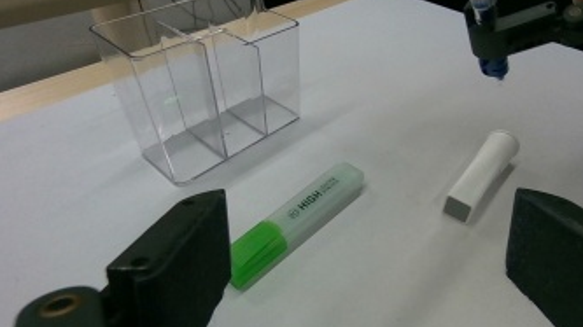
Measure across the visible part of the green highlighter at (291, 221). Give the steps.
Physical span ~ 2.6 cm
Edges: (280, 208), (306, 239)
Span in the image = sqrt((306 - 280)**2 + (239 - 208)**2) = 40 px
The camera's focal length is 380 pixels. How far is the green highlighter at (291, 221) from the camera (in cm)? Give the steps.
Distance = focal length * physical span / span in the image = 380 * 2.6 / 40 = 24.7 cm
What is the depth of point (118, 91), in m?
0.26
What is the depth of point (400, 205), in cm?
27.4
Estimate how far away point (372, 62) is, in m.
0.43
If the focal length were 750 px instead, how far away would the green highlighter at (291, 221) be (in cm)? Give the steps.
Distance = focal length * physical span / span in the image = 750 * 2.6 / 40 = 48.8 cm
